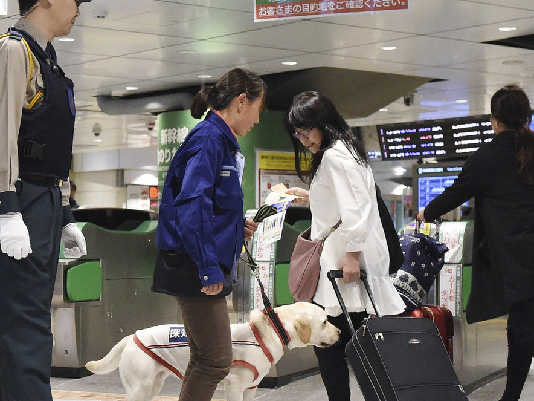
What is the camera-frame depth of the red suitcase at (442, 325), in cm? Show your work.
Edges: (410, 313), (453, 361)
Real size across the view ≈ 38.8 cm
Size in pixels = √((453 - 410)² + (361 - 313)²) = 64 px
Focal length ≈ 890 px
Distance from the camera = focal length × real size / size in pixels = 890 × 38.8 / 64 = 539.6 cm
